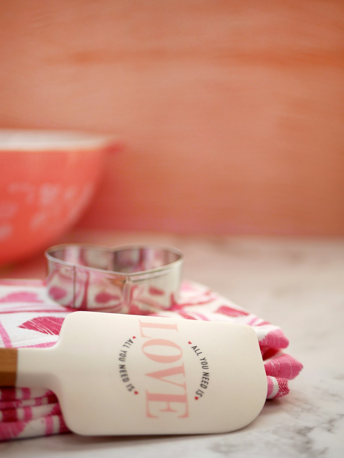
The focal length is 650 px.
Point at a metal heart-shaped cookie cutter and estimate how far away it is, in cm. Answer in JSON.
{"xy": [114, 276], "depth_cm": 31.0}
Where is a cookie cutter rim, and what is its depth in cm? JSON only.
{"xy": [114, 250], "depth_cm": 37.0}
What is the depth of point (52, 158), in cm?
40.7
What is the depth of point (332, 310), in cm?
39.7
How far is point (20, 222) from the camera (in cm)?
40.1
